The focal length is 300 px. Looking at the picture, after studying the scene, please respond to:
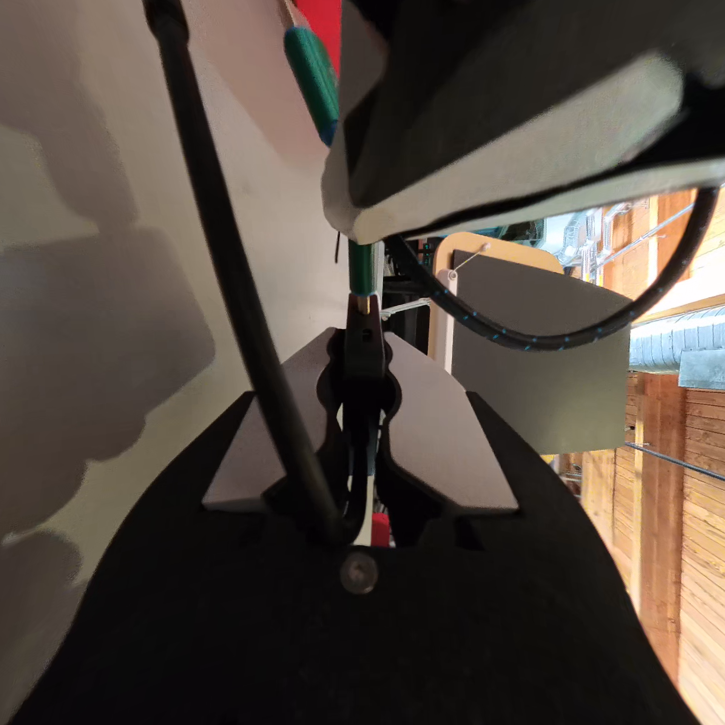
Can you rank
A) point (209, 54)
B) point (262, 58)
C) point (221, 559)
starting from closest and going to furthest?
point (221, 559) → point (209, 54) → point (262, 58)

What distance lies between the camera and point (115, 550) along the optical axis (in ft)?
0.180

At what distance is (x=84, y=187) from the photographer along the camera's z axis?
0.101m

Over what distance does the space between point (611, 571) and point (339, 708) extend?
5.0cm

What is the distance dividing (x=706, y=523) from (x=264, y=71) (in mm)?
4766

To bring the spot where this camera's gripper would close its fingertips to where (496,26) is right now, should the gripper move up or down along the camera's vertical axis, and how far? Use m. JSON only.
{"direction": "up", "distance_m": 0.023}

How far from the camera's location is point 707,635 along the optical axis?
9.517ft

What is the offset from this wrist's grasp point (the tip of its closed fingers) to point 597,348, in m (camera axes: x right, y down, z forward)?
(0.413, -0.014, 0.392)

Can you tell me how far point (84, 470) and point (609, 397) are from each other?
0.705 metres

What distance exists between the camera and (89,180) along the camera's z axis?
0.103m

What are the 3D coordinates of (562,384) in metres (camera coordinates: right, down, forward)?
(0.324, 0.035, 0.493)

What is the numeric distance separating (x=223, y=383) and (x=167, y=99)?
0.131m

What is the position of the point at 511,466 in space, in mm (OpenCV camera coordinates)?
(35, 24, 71)

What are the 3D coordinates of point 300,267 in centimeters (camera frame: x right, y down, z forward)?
(-5.4, -8.2, 26.3)

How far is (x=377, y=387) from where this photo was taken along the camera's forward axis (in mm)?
99

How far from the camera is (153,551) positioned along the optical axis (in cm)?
5.5

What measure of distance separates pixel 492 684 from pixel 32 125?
0.164 metres

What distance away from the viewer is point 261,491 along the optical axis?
0.065 m

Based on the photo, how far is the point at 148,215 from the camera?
12.3 centimetres

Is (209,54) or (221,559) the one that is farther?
(209,54)

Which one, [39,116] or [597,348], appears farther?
[597,348]

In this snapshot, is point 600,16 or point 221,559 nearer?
point 600,16

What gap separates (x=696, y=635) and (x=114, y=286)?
5238 millimetres

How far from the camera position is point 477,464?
7.2 cm

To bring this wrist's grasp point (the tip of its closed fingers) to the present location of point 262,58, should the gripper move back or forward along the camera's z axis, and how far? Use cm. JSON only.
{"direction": "forward", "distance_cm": 5.2}

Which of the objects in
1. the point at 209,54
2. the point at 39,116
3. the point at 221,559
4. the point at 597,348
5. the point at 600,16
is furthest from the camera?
the point at 597,348

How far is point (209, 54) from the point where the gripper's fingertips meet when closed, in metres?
0.162
